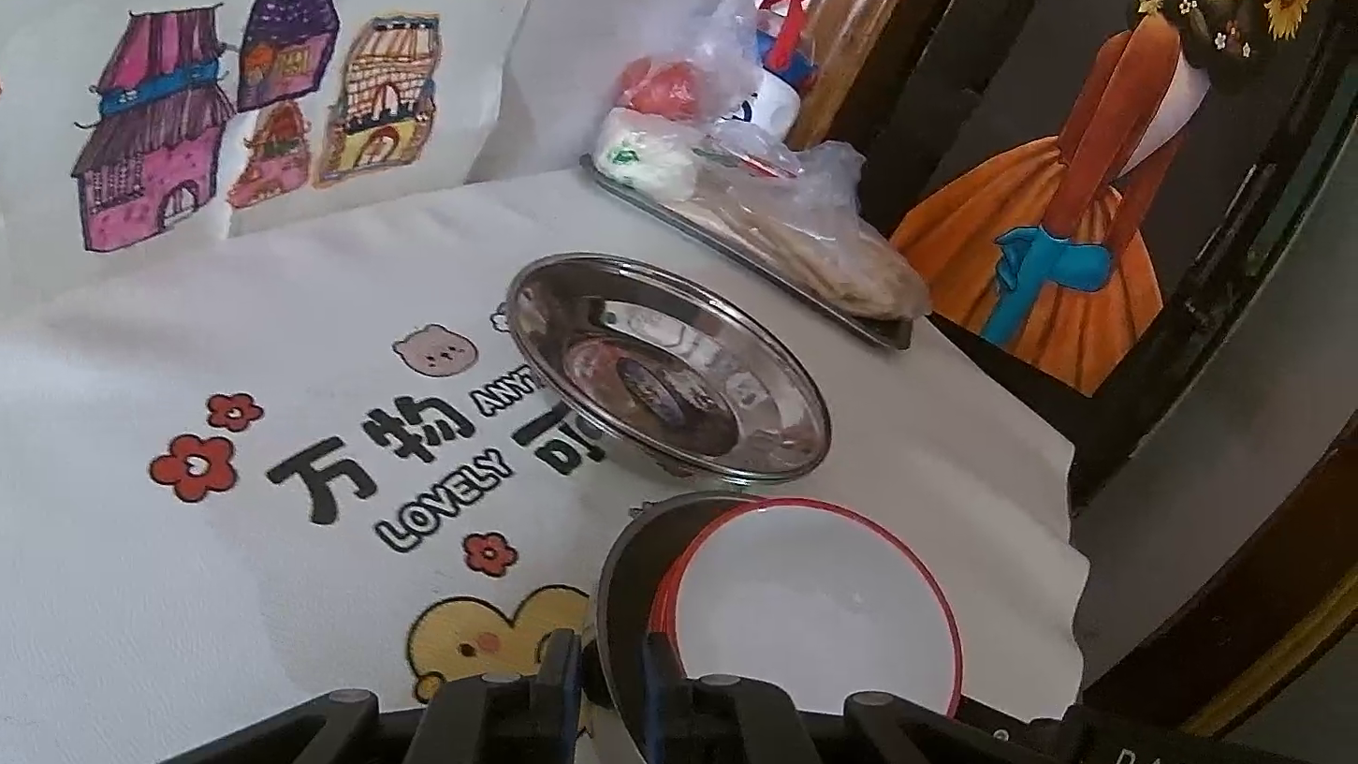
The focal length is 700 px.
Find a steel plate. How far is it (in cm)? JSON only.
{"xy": [669, 372], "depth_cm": 35.4}
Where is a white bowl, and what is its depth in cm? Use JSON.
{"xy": [814, 605], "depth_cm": 19.8}
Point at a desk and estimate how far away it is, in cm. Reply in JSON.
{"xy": [94, 587], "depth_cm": 16.4}
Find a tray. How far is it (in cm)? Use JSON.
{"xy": [751, 250], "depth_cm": 51.7}
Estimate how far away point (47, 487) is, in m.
0.174
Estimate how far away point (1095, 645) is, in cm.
123.8
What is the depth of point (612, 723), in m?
0.151
